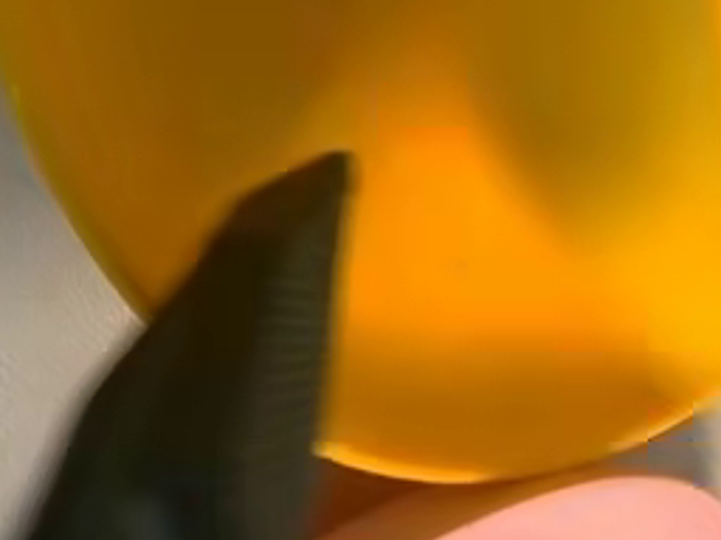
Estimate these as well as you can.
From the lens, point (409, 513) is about 17 cm away.
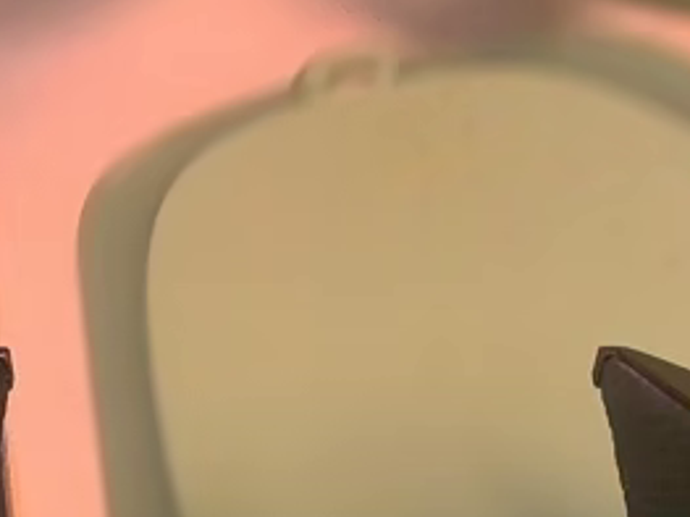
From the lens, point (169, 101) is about 39 cm away.
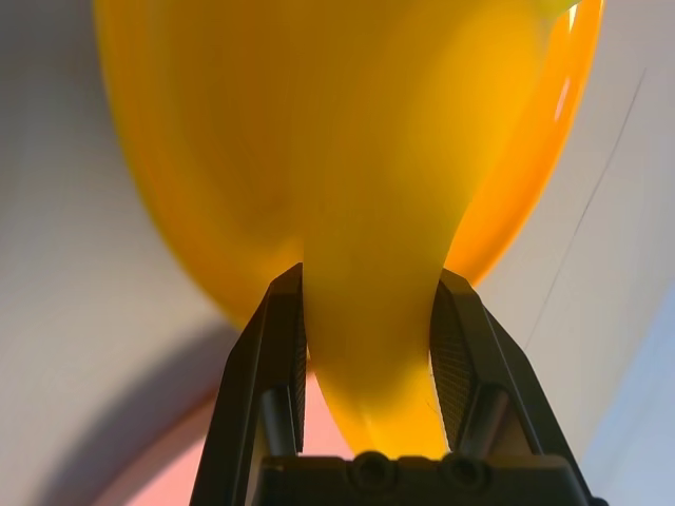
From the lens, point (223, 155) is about 11 cm away.
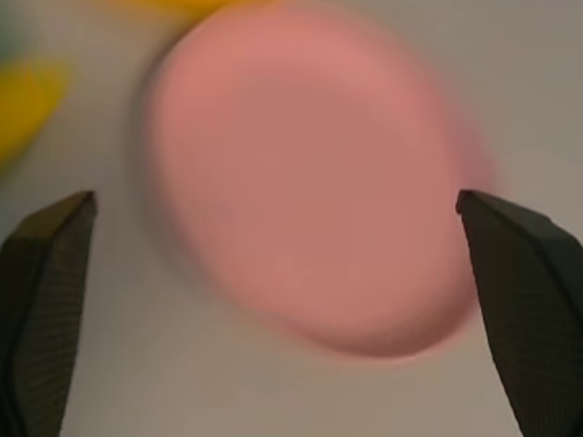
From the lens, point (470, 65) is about 40 cm away.
